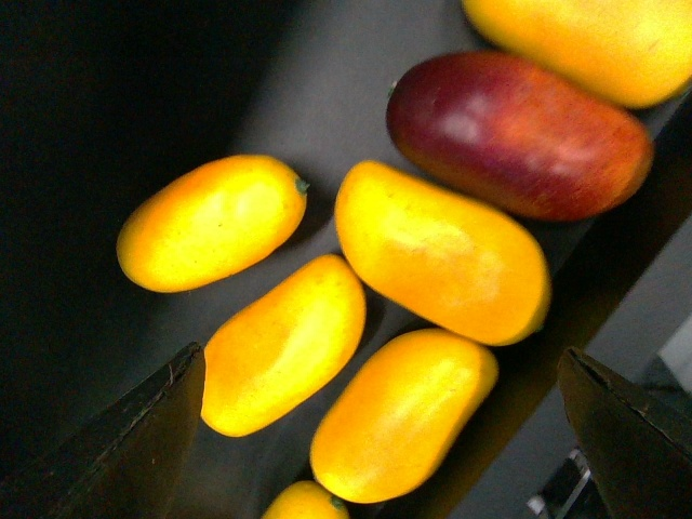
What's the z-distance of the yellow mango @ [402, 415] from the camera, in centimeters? 21.8 cm
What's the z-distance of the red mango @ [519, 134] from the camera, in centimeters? 17.4 cm
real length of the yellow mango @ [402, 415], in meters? 0.107 m
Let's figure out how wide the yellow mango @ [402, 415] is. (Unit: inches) 2.4 in
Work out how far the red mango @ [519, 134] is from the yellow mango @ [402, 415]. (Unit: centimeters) 14.3 cm
